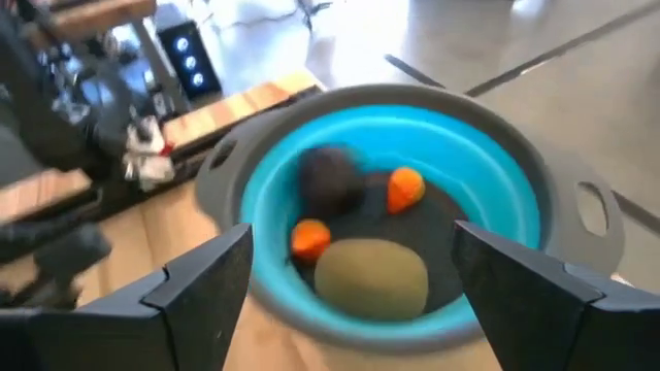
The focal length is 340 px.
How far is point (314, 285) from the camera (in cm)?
22.2
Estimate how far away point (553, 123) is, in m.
1.70
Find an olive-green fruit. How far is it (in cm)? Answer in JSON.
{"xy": [371, 276], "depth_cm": 19.6}
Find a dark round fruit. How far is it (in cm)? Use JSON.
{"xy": [330, 175], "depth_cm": 25.4}
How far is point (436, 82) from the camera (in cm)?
206.6
